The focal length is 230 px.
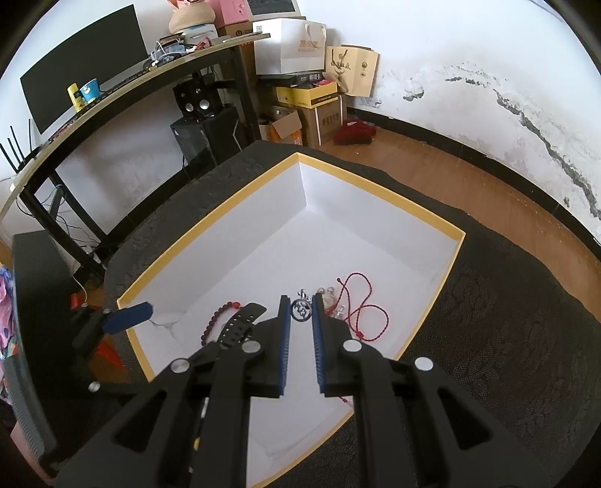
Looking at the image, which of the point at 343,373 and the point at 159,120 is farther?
the point at 159,120

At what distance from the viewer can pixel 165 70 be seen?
44.8 cm

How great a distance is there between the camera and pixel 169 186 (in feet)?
3.943

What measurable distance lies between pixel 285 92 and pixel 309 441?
1.439 meters

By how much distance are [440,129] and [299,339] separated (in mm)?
1500

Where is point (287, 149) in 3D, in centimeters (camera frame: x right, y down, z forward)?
(-3.7, -23.5, 52.5)

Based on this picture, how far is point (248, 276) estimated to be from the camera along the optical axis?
322 mm

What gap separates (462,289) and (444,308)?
1.83 inches

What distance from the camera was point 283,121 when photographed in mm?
1045

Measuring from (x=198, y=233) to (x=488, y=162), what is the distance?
1571 millimetres

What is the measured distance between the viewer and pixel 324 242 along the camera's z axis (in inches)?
13.39

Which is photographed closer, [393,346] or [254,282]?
[393,346]

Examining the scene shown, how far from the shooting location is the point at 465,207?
36.68 inches

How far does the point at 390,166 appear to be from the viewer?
1.160 meters

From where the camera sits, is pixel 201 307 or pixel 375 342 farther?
pixel 201 307

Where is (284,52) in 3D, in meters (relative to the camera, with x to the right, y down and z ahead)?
(-0.089, -0.996, 0.872)

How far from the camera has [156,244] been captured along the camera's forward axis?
39.0 cm
